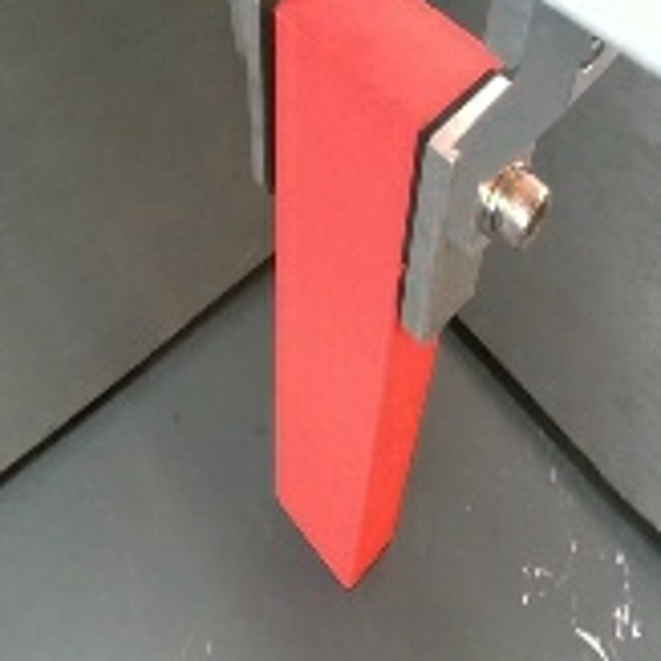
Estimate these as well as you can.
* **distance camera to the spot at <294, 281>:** 16.6 centimetres
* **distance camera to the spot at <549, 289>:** 25.9 centimetres
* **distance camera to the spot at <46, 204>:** 23.4 centimetres
